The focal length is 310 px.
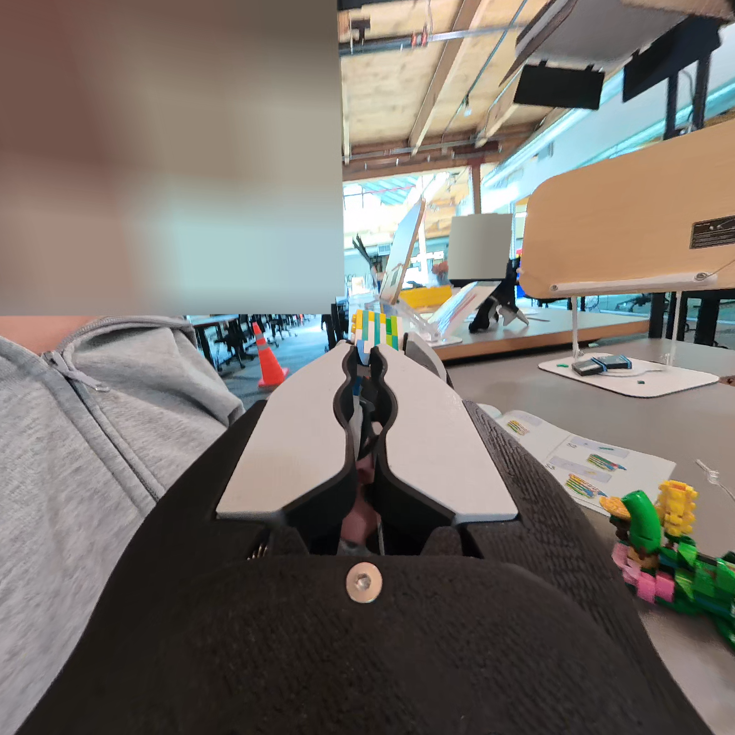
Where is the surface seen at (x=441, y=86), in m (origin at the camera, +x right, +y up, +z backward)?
(0.888, 3.416, -3.791)

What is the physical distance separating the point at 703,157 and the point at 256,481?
731 mm

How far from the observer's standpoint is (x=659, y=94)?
3.48 m

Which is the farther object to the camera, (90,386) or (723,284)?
(723,284)

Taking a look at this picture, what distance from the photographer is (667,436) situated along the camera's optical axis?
1.209 feet

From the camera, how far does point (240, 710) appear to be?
0.04 m

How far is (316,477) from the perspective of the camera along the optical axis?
0.233 ft

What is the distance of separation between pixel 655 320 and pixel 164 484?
3.364 feet

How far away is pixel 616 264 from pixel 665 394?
228 millimetres

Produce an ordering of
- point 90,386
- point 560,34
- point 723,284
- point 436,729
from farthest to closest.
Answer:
point 560,34 → point 723,284 → point 90,386 → point 436,729

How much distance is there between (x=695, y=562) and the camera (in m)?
0.19

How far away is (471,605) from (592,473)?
35.9 centimetres

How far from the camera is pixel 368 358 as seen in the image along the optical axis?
0.15 metres

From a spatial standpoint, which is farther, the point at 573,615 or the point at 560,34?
the point at 560,34

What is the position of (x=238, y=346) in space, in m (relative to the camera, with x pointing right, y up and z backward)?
(-1.970, 0.300, -4.678)

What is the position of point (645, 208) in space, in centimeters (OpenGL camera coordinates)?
(45.0, 25.7, -50.8)

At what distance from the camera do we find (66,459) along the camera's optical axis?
131 millimetres

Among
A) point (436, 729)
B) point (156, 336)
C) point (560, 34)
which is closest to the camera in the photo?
point (436, 729)

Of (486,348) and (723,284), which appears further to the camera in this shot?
(486,348)

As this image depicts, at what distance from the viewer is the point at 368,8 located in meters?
2.71

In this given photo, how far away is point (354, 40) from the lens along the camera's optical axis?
9.454 feet

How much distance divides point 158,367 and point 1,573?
119mm

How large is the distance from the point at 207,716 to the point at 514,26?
4.56 m
